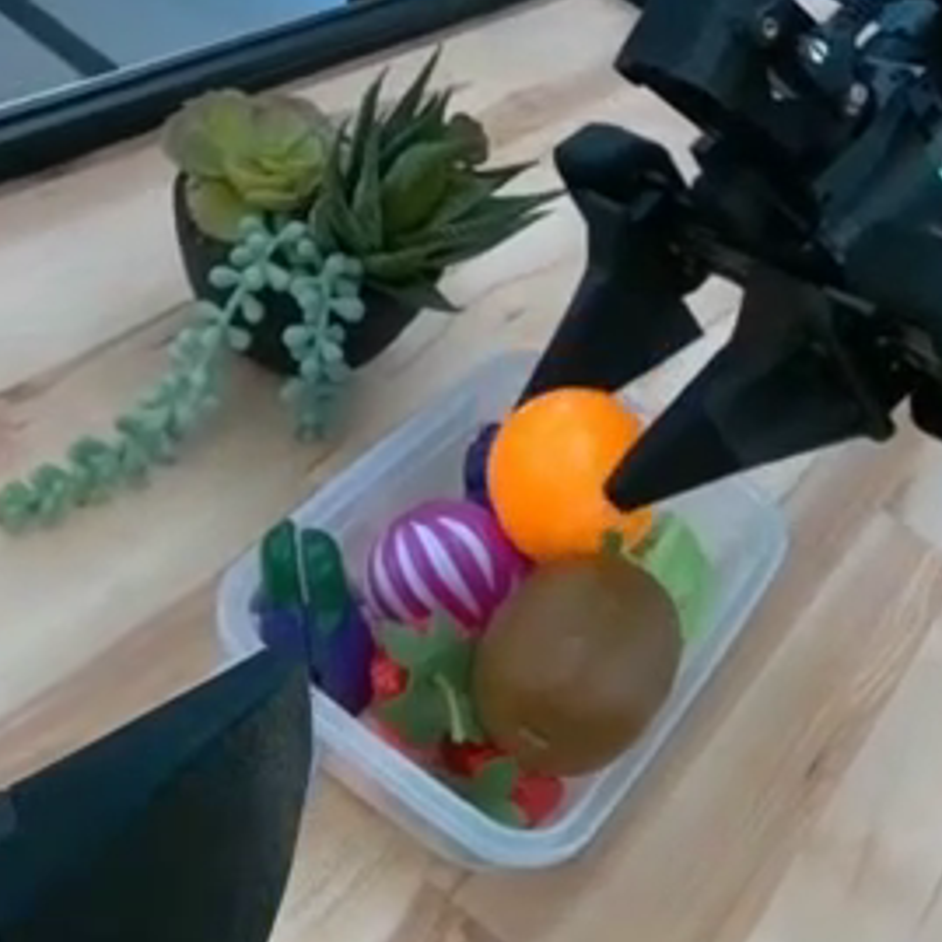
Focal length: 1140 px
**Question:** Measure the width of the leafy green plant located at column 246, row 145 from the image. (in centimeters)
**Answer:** 5.6

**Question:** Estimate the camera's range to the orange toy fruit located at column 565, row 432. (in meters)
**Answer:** 0.331

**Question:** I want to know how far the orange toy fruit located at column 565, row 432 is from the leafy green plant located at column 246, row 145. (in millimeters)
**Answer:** 167

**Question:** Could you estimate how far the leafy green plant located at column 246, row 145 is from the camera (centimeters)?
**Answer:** 39.9

